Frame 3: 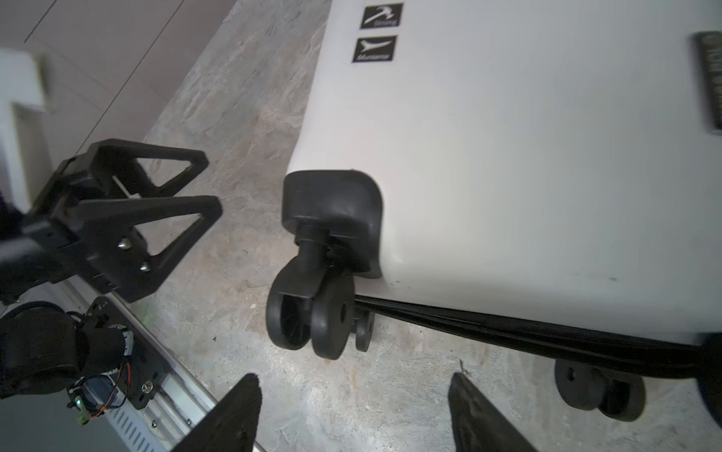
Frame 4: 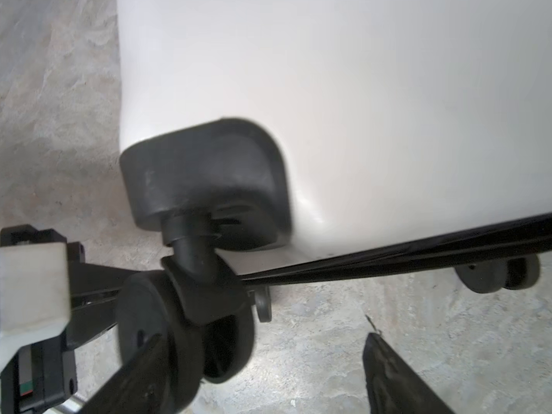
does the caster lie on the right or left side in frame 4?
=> right
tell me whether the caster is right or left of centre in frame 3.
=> right
